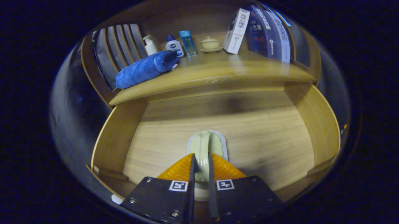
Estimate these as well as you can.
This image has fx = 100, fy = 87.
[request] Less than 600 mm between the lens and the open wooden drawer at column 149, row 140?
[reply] Yep.
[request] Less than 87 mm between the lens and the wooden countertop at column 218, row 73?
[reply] Nope.
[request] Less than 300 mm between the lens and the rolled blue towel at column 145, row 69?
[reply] Yep.
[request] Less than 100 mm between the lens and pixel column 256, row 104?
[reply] Nope.
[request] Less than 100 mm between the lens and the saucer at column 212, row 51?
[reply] Nope.
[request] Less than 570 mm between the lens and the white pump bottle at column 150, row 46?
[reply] Yep.
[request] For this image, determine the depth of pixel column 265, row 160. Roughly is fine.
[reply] I'd estimate 153 mm.
